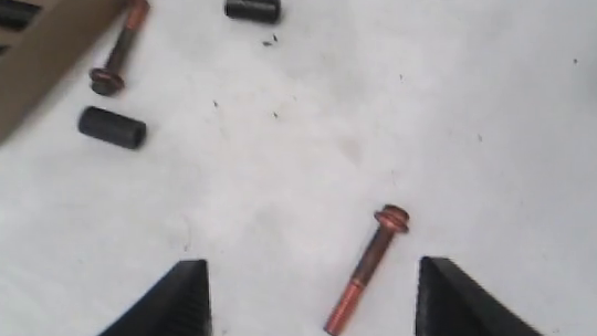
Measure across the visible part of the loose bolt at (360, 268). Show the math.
Real span ≈ 7.2 cm
Edge pixels: (323, 325), (400, 208)
Span in pixels = √((400 - 323)² + (325 - 208)²) = 140 px
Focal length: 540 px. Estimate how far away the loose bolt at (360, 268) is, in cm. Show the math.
Distance = focal length · real span / span in pixels = 540 · 7.2 / 140 = 27.8 cm
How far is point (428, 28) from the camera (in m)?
0.356
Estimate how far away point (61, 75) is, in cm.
33.7
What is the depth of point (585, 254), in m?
0.289
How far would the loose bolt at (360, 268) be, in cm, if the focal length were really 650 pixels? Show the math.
Distance = focal length · real span / span in pixels = 650 · 7.2 / 140 = 33.4 cm
